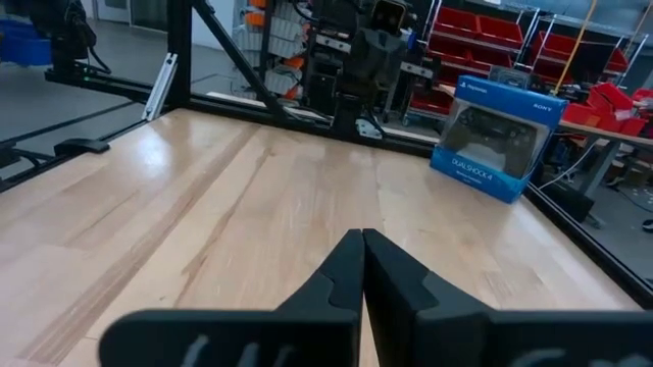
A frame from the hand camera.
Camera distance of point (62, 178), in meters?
0.385 m.
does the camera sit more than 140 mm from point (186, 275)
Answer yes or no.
Yes.
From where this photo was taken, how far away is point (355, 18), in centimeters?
48.3 cm.
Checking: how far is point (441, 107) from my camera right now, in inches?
140.4 in.
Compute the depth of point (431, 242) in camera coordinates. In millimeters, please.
417 mm.
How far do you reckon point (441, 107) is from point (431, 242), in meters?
3.458 m.
